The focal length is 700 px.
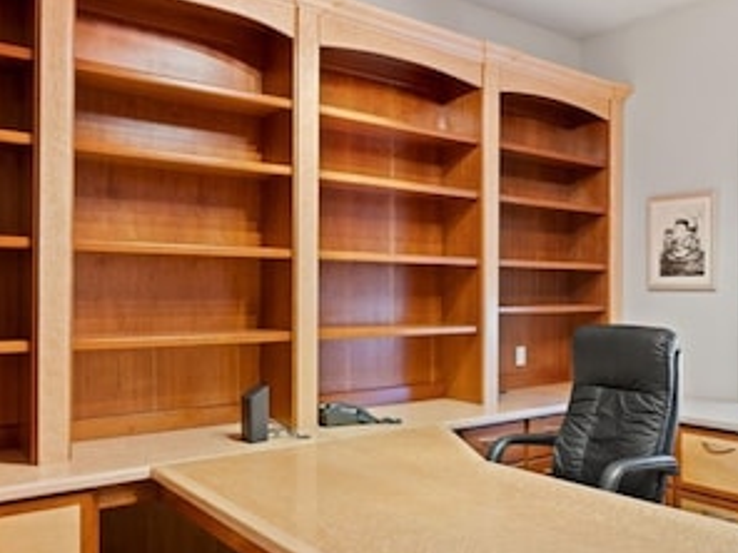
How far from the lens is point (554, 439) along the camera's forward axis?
2.79 m

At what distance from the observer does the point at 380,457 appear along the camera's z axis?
231 cm

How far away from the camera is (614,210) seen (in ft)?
13.1

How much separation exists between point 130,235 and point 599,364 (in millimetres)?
1944

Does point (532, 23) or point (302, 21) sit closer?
point (302, 21)

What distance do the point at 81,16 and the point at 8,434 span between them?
1.57 meters

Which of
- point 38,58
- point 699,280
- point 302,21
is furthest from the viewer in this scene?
point 699,280

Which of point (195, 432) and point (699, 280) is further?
point (699, 280)

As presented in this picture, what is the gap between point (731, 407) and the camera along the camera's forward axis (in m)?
3.30

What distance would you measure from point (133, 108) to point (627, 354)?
7.16 feet

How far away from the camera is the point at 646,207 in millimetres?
3959

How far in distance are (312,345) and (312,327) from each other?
0.07m

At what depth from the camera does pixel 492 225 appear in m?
3.45

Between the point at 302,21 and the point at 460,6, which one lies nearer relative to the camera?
the point at 302,21

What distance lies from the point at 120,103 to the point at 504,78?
1.78 meters

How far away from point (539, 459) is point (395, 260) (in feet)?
3.88

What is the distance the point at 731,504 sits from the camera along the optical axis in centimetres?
289

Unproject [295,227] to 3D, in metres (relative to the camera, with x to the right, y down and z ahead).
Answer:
(-0.27, -0.19, 2.95)

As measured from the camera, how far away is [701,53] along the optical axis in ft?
11.9

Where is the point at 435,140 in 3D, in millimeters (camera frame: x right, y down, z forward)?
(357, -685, 3551)

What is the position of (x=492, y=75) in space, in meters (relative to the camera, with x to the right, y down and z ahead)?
(0.64, -1.00, 3.47)

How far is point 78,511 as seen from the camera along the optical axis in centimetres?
230

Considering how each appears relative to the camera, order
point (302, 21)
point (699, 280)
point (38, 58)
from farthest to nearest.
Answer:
point (699, 280), point (302, 21), point (38, 58)
